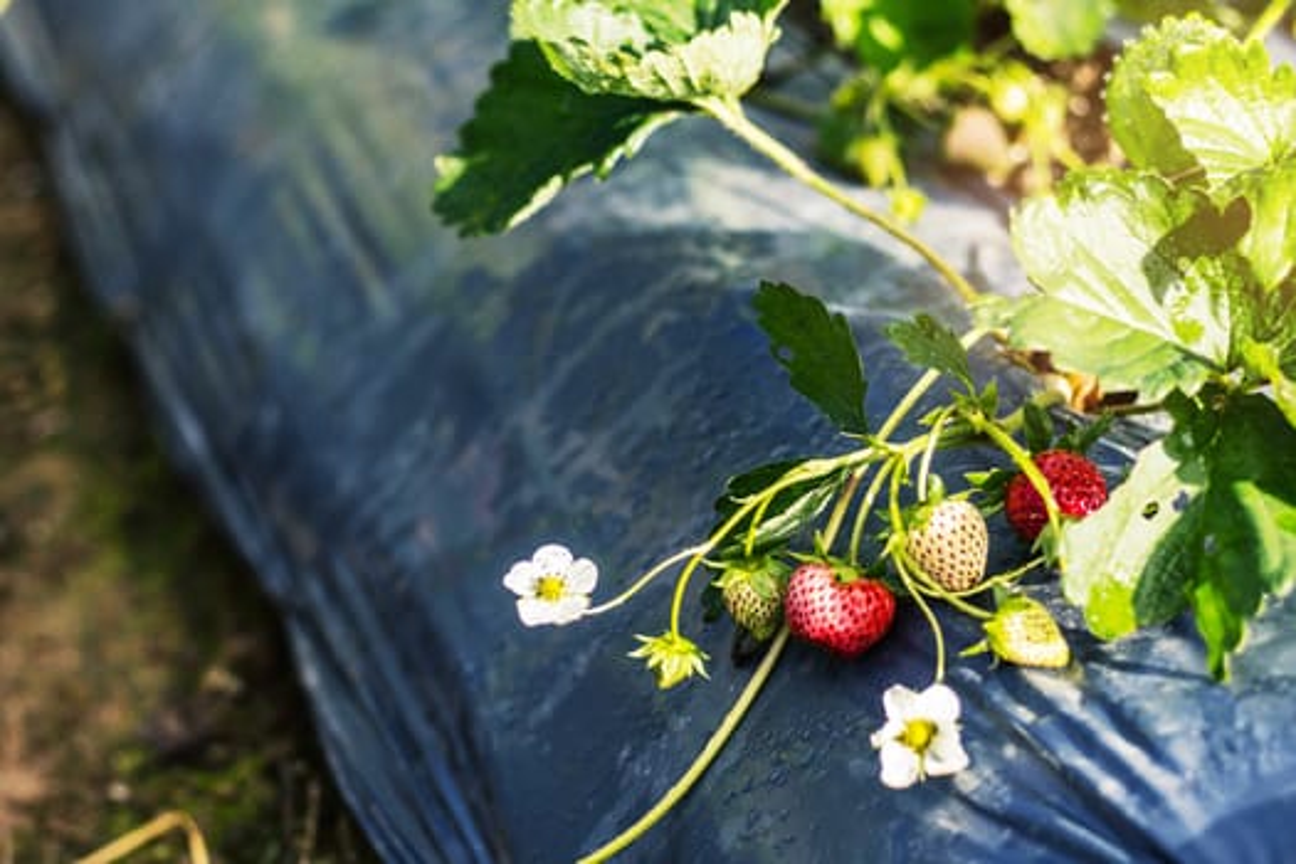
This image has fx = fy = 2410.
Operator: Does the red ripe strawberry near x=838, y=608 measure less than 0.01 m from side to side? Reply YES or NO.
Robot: NO
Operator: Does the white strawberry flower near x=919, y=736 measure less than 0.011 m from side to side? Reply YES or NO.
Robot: NO
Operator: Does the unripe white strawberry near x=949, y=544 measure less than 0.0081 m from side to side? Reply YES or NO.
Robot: NO
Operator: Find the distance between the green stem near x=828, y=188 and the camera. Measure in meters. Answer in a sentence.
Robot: The green stem near x=828, y=188 sits 0.71 m from the camera.
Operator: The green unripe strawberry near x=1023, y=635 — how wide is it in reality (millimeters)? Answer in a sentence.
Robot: A grasp on the green unripe strawberry near x=1023, y=635 requires a jaw opening of about 17 mm.
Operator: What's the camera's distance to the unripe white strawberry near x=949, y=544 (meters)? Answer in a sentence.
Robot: The camera sees the unripe white strawberry near x=949, y=544 at a depth of 0.60 m.
